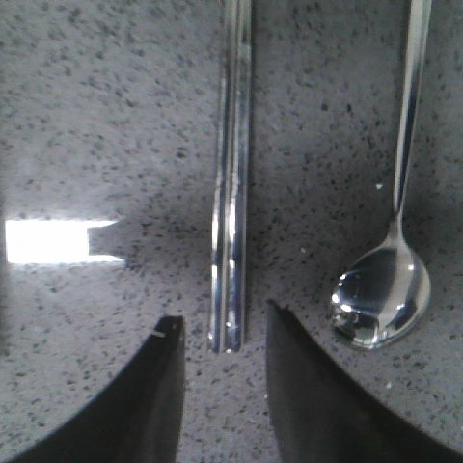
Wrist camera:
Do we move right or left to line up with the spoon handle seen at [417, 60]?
right
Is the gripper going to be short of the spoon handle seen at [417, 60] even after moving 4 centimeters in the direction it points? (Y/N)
Y
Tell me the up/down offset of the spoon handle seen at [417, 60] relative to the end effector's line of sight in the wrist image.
6.4 centimeters up
